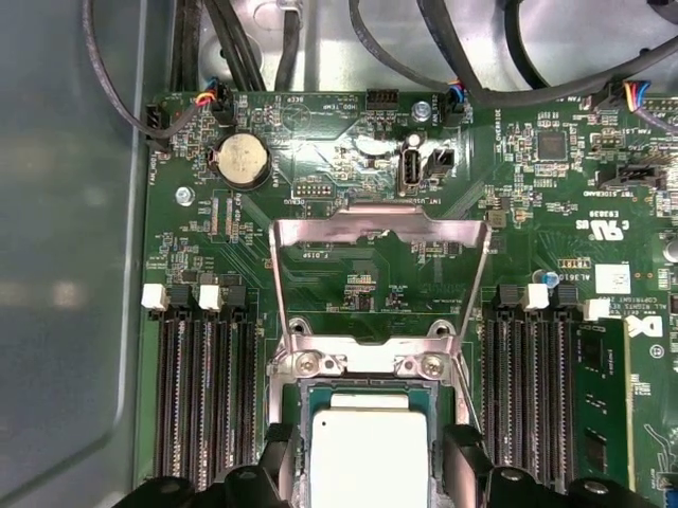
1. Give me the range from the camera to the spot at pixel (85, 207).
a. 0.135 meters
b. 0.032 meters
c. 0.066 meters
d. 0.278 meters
a
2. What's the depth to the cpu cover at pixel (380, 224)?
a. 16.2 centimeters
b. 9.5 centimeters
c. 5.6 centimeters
a
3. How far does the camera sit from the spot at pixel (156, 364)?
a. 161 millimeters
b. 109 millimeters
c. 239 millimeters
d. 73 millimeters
a
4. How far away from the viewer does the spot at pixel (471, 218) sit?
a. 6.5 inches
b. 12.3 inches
a
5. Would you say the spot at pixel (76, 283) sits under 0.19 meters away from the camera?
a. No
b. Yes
b
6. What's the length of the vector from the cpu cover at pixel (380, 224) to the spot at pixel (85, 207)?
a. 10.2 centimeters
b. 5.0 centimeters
a
